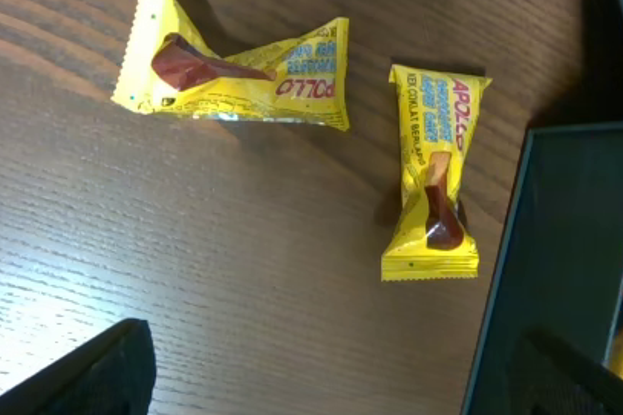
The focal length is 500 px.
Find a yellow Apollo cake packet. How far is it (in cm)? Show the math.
Pixel: (274, 83)
Opposite edges: (129, 43), (344, 86)
Span in pixels = √((344 − 129)² + (86 − 43)²) = 219 px
Actual span ≈ 9.5 cm
Depth = focal length × actual span ÷ span in pixels = 500 × 9.5 ÷ 219 = 21.7 cm
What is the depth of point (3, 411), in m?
0.060
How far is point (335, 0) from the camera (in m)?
0.253
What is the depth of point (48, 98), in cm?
21.9
